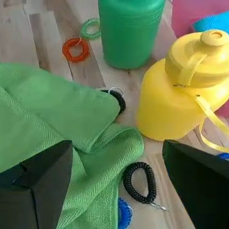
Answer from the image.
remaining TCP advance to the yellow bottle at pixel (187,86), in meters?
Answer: Approx. 0.067 meters.
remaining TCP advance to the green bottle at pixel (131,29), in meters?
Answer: Approx. 0.178 meters.
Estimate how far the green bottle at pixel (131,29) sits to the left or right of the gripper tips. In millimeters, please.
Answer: Right 36 millimeters.
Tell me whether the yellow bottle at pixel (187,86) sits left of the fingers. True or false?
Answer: False.
